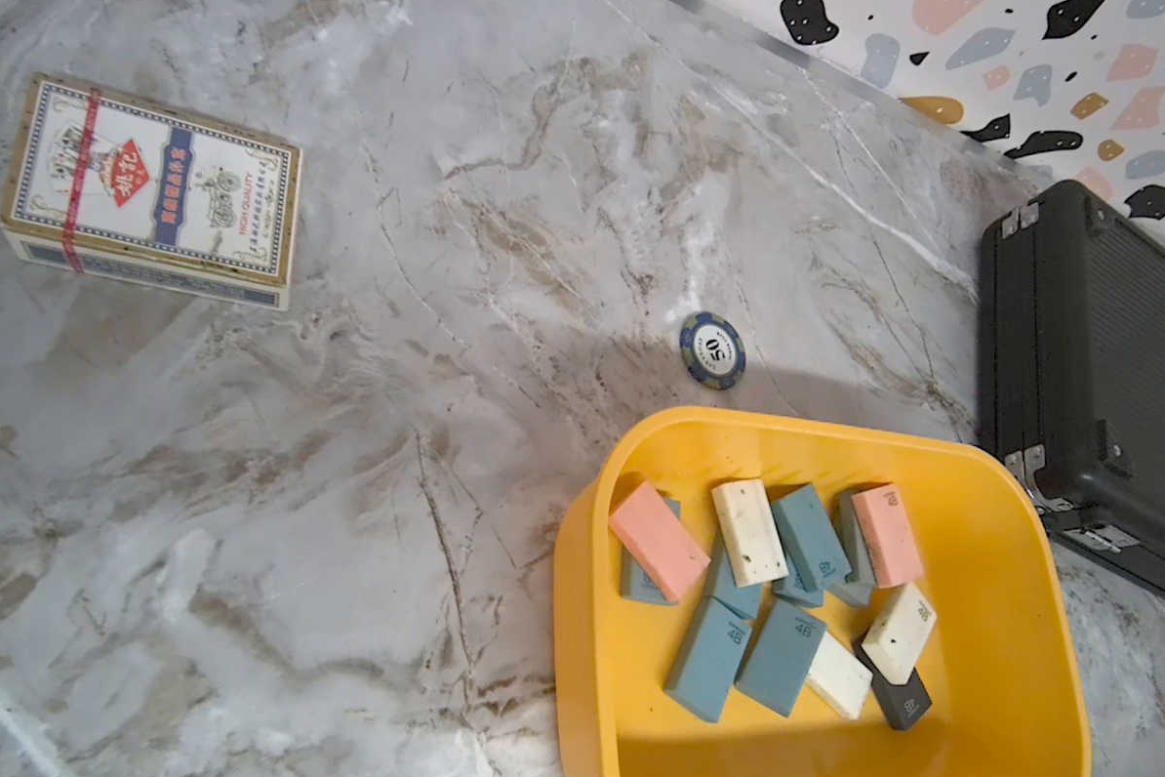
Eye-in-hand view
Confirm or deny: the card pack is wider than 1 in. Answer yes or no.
yes
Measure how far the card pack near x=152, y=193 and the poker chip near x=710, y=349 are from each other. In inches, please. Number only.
9.9
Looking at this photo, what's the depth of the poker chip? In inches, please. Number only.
13.4
